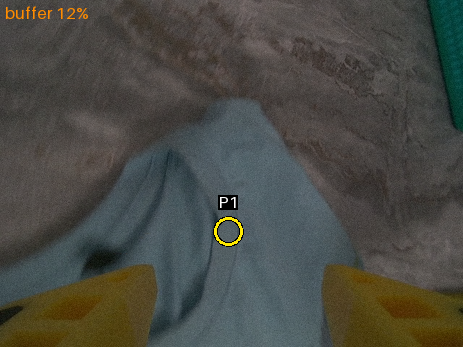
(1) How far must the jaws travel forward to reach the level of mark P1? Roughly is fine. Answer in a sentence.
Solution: In the gripper's forward direction, the gap from the tips to mark P1 measures 9 centimeters.
